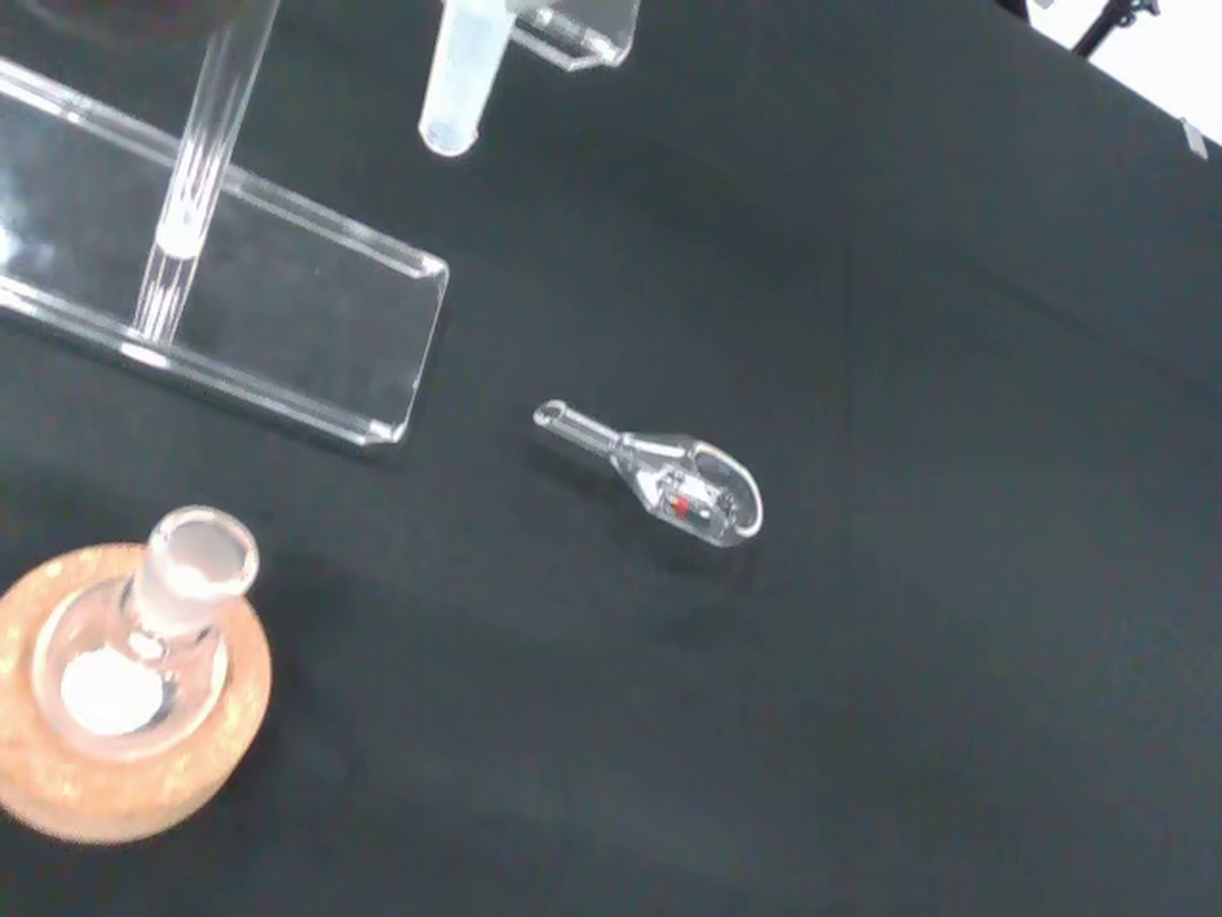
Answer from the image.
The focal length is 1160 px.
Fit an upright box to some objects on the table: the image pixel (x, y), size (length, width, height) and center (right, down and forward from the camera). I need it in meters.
small clear glass flask: [128, 667]; [0.047, 0.043, 0.092]; [-0.127, 0.055, 0.318] m
small clear glass flask: [690, 484]; [0.106, 0.030, 0.021]; [0.018, 0.004, 0.492] m

